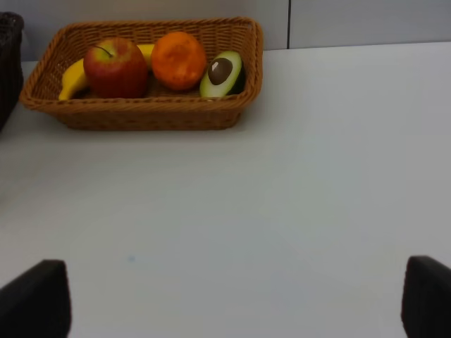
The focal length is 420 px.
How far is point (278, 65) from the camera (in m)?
0.634
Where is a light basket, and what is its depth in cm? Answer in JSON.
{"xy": [149, 115], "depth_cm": 51.6}
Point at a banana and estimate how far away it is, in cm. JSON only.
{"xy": [71, 79], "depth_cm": 55.7}
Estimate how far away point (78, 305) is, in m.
0.403
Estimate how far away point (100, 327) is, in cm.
38.7
